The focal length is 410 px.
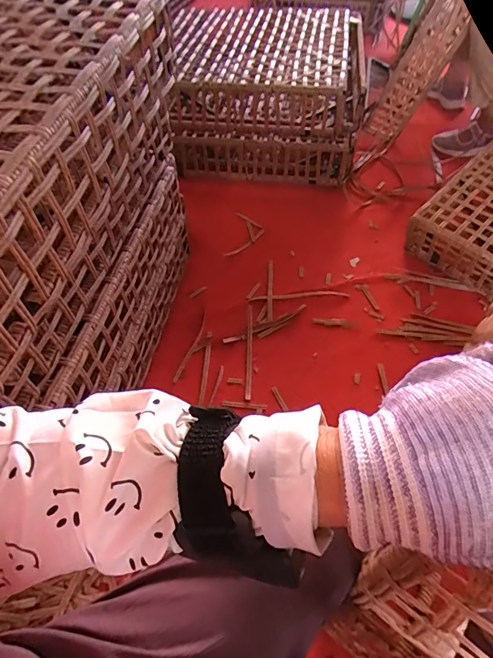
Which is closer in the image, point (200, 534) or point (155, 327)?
point (200, 534)

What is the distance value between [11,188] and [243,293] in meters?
0.759

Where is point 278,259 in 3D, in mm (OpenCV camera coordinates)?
(92, -196, 1155)

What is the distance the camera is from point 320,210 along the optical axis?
1.284 m

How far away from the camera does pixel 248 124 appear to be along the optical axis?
4.207 feet

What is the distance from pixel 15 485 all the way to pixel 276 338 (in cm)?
84.4

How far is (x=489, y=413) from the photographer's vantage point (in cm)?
14.2

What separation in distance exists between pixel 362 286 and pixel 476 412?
979mm

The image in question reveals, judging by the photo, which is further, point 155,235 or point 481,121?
point 481,121

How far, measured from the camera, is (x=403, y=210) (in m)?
1.302

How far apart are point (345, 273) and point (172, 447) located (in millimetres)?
1006

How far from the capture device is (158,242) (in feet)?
2.850

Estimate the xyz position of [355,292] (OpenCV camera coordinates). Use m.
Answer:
(0.285, -0.095, 1.073)

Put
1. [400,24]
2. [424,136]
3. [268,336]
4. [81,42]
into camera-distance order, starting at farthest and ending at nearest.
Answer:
[400,24], [424,136], [268,336], [81,42]

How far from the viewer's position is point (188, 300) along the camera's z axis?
106.2 cm

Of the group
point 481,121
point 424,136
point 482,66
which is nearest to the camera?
point 482,66

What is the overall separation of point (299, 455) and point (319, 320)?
87.1 cm

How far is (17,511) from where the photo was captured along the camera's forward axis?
18.0 centimetres

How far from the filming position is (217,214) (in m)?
1.324

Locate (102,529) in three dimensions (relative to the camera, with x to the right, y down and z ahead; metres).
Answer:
(-0.060, 0.083, 0.174)

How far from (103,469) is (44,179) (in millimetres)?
320

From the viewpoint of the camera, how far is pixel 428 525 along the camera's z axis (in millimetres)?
145

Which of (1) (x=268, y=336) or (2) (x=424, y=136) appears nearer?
(1) (x=268, y=336)
